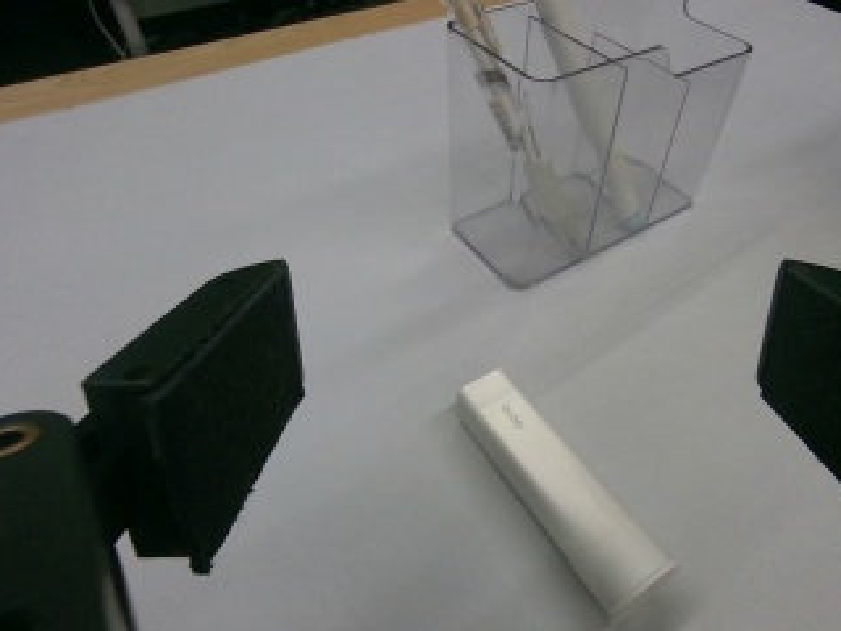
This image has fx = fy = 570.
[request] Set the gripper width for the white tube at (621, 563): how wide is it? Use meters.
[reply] I'd put it at 0.02 m.
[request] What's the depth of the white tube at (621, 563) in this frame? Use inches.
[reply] Its depth is about 7 in.
